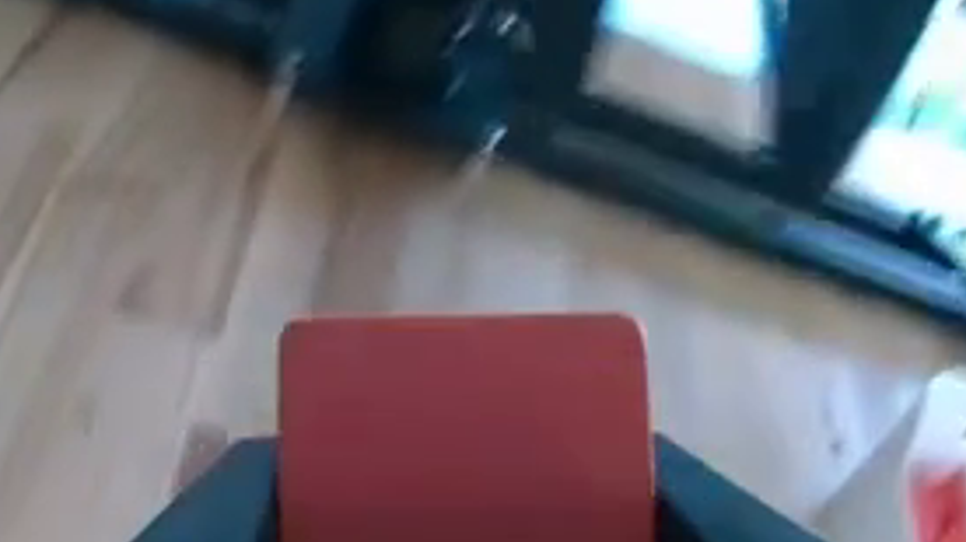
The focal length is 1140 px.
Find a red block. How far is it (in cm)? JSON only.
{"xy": [463, 417], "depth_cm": 9.2}
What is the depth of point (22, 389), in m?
0.42
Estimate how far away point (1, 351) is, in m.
0.43
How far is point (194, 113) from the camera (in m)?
0.55
